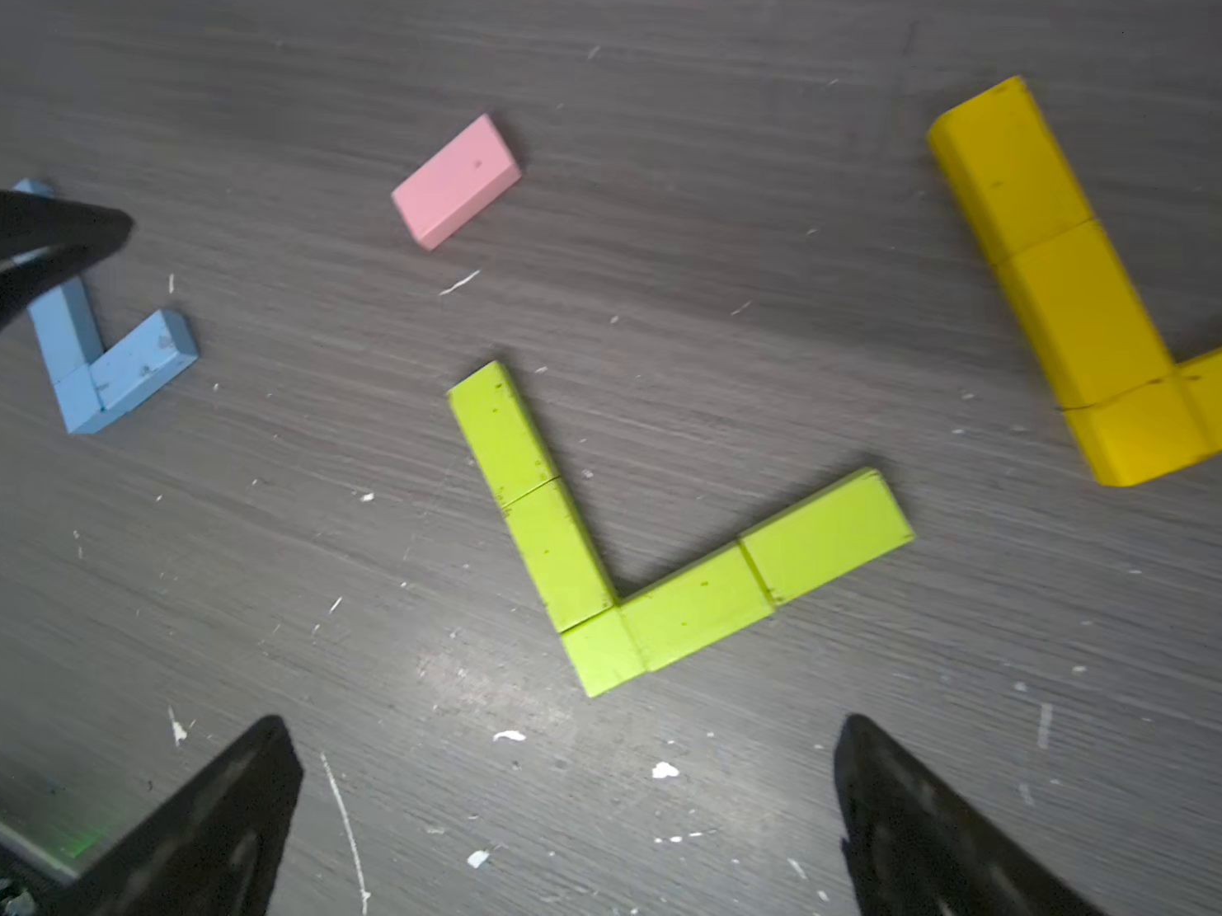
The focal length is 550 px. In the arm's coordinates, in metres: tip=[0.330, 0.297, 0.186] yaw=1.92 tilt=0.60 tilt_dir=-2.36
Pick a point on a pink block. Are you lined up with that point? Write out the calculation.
Pink block: pixel (472, 171)
Going straight down, the gripper lands at: (674, 577)
Gap right in the image ~ -0.096 m
Gap up in the image ~ 0.178 m
Image right, in the arm's axes = (cos(yaw), sin(yaw)) = (cos(1.92), sin(1.92)) = (-0.342, 0.940)
Image up, in the arm's axes = (-sin(yaw), cos(yaw)) = (-0.940, -0.342)
Move = gap right * image right + gap up * image up = -0.096 * (-0.342, 0.940) + 0.178 * (-0.940, -0.342) = (-0.134, -0.151) m
New position = tip + move = (0.330, 0.297) + (-0.134, -0.151) = (0.196, 0.146) m
Distance to move = sqrt((-0.134)**2 + (-0.151)**2) = 0.202 m
Lined up (within 0.02 m)? 0.202 >= 0.02, so no
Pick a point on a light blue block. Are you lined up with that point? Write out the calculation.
Light blue block: pixel (152, 354)
Going straight down, the gripper lands at: (674, 577)
Gap right in the image ~ -0.297 m
Gap up in the image ~ 0.102 m
Image right, in the arm's axes = (cos(yaw), sin(yaw)) = (cos(1.92), sin(1.92)) = (-0.342, 0.940)
Image up, in the arm's axes = (-sin(yaw), cos(yaw)) = (-0.940, -0.342)
Move = gap right * image right + gap up * image up = -0.297 * (-0.342, 0.940) + 0.102 * (-0.940, -0.342) = (0.006, -0.314) m
New position = tip + move = (0.330, 0.297) + (0.006, -0.314) = (0.336, -0.017) m
Distance to move = sqrt(0.006**2 + (-0.314)**2) = 0.314 m
Lined up (within 0.02 m)? 0.314 >= 0.02, so no
